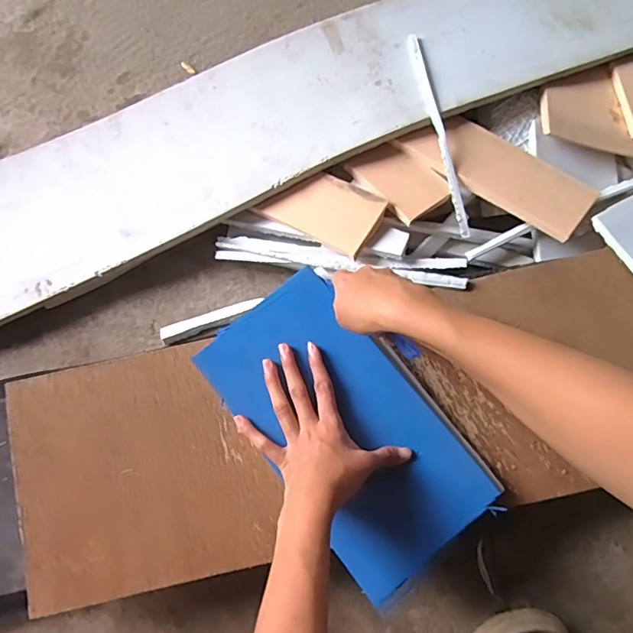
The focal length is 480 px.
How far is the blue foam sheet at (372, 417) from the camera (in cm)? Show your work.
Opposite edges: (254, 307), (442, 547)
Physical span ≈ 29.2 cm
Span in the image = √((442 − 254)² + (547 − 307)²) = 305 px
Depth = focal length × physical span / span in the image = 480 × 29.2 / 305 = 46.0 cm
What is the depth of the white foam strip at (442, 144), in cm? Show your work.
Opposite edges: (411, 35), (468, 236)
Physical span ≈ 23.8 cm
Span in the image = √((468 − 411)² + (236 − 35)²) = 209 px
Depth = focal length × physical span / span in the image = 480 × 23.8 / 209 = 54.7 cm
